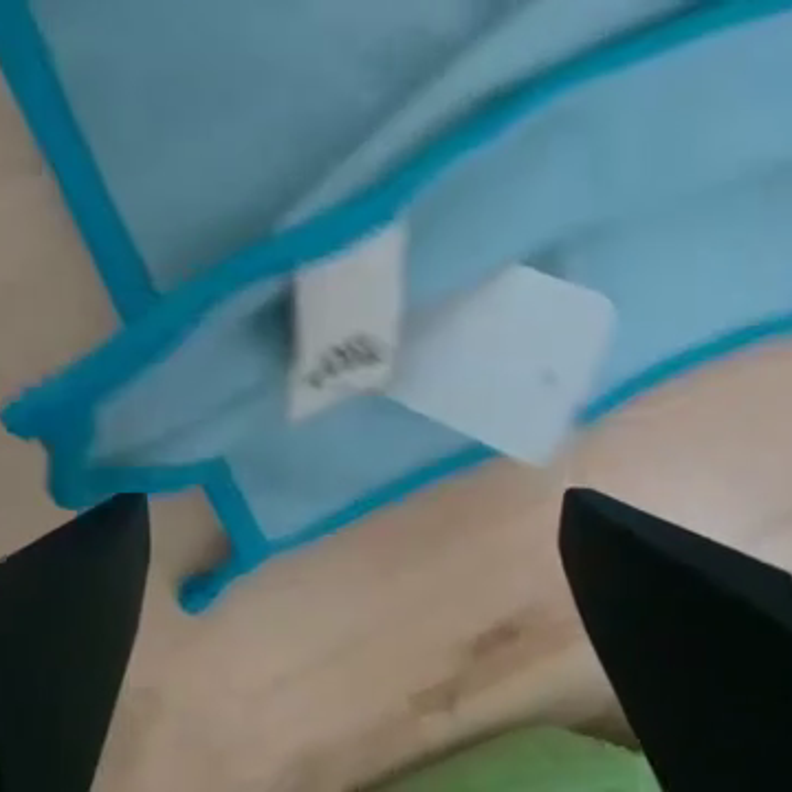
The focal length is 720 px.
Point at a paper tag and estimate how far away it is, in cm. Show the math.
Pixel: (504, 353)
Edges: (423, 321), (588, 388)
Apparent span = sqrt((588 - 423)^2 + (388 - 321)^2) = 178 px
True span ≈ 3.5 cm
Distance = focal length * true span / apparent span = 720 * 3.5 / 178 = 14.2 cm
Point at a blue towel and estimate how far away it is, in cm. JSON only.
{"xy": [707, 152], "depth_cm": 15.9}
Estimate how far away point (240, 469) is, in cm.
15.5
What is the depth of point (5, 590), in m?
0.072
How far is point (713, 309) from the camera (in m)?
0.177
